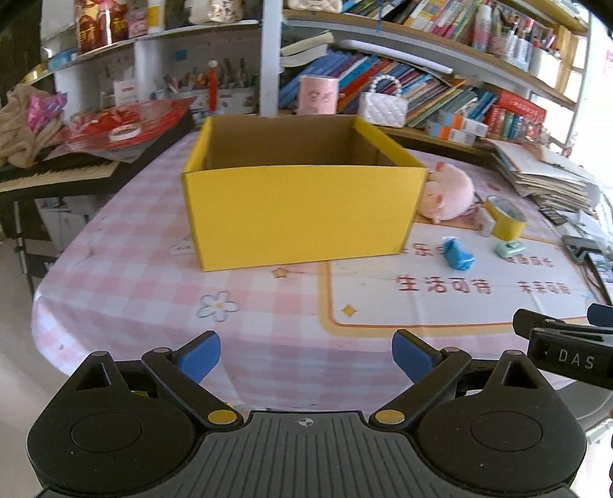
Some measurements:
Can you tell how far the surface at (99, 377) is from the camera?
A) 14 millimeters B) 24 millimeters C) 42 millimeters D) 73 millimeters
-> D
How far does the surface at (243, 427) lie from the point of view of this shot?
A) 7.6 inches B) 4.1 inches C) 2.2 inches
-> C
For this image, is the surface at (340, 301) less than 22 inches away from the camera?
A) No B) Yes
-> B
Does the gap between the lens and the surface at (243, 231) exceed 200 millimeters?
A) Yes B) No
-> A
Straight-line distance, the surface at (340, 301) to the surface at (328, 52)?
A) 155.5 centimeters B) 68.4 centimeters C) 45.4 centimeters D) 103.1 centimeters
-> B
